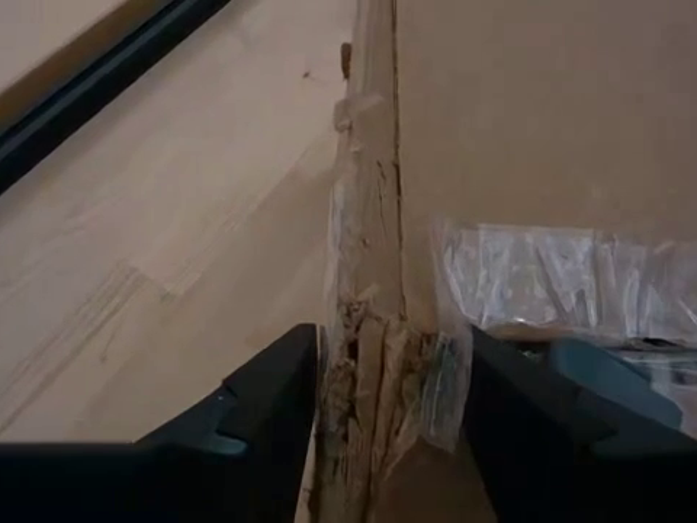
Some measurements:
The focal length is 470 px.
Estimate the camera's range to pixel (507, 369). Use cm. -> 8.2
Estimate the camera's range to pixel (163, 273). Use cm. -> 26.4
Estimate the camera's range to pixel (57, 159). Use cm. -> 28.6
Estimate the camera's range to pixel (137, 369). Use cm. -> 24.1
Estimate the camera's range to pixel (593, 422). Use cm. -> 6.3
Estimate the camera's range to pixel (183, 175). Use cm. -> 29.2
